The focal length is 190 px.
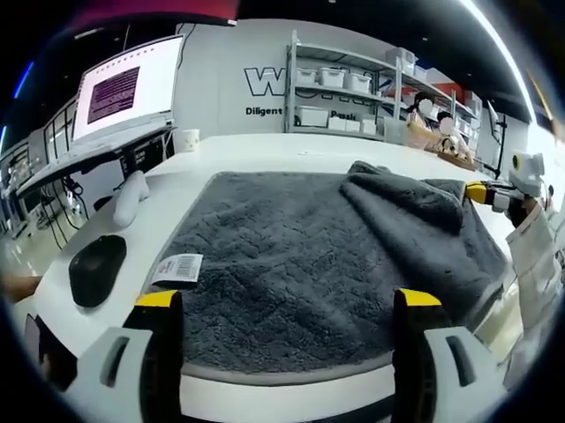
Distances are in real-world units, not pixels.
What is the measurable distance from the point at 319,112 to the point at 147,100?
7.733 ft

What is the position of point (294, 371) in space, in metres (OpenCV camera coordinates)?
(0.005, 0.096, 0.081)

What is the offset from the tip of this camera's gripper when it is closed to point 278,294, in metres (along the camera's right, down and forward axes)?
(-0.003, 0.013, 0.008)

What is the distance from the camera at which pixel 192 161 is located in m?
0.488

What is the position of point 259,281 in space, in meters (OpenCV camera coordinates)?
(-0.021, 0.057, 0.143)

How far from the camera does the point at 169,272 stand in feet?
0.446

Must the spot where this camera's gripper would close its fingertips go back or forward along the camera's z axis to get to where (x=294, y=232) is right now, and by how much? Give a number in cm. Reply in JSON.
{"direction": "forward", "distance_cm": 7.8}

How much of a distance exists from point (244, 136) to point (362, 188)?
868 mm

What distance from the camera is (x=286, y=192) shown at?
0.292 meters

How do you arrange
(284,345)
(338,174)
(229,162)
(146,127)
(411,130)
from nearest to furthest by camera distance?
(284,345) < (146,127) < (338,174) < (229,162) < (411,130)

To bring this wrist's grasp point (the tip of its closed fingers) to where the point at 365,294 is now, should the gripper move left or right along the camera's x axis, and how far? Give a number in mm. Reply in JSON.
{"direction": "right", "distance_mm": 67}

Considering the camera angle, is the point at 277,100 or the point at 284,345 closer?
the point at 284,345

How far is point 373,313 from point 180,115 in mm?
2964

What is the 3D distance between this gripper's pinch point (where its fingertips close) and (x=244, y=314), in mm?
36

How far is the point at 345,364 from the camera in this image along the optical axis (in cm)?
8.2

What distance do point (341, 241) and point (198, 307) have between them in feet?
0.491

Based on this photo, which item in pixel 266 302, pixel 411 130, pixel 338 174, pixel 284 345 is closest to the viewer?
pixel 284 345

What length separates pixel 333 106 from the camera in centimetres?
253.5

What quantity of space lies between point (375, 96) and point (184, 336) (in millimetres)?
2766

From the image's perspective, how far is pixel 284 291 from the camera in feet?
0.444

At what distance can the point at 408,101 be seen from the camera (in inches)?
93.95

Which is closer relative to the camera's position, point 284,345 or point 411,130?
point 284,345

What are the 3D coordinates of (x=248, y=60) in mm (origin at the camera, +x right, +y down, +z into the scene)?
(-546, -2206, 2024)

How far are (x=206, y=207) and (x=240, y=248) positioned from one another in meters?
0.102

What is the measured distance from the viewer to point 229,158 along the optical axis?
1.667 ft

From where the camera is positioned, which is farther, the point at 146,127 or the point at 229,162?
the point at 229,162

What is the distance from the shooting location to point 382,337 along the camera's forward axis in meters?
0.094
